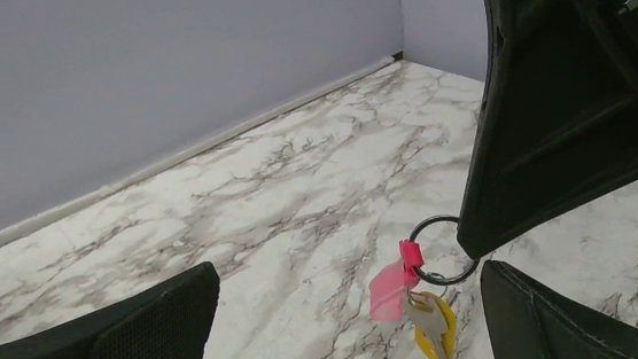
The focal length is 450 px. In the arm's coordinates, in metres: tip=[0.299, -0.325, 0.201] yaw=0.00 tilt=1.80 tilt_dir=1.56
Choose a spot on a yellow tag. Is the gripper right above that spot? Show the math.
Yellow tag: pixel (450, 338)
Where the gripper would land: below the picture
Error right in the picture ≈ 0.039 m
Error up in the picture ≈ 0.021 m
Picture right, in the arm's axes = (cos(yaw), sin(yaw)) = (cos(0.00), sin(0.00)) = (1.000, 0.000)
Picture up, in the arm's axes = (-sin(yaw), cos(yaw)) = (0.000, 1.000)
Move = error right * picture right + error up * picture up = 0.039 * (1.000, 0.000) + 0.021 * (0.000, 1.000) = (0.039, 0.021) m
New position = tip + move = (0.299, -0.325) + (0.039, 0.021) = (0.338, -0.304) m
Length of the move = sqrt(0.039^2 + 0.021^2) = 0.044 m
Lined up (within 0.02 m)? 0.044 >= 0.02, so no
